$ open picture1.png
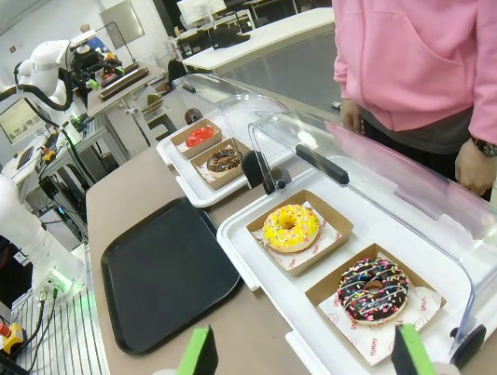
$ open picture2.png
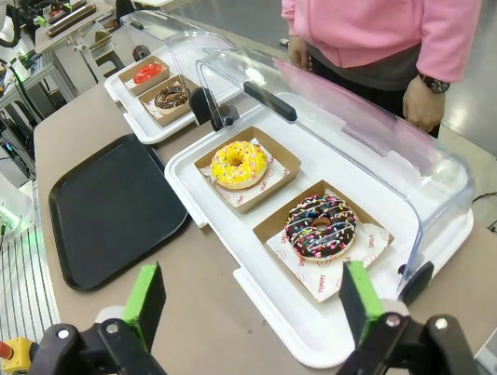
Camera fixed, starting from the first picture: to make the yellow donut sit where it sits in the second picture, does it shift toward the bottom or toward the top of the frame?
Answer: toward the top
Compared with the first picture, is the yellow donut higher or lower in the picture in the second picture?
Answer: higher
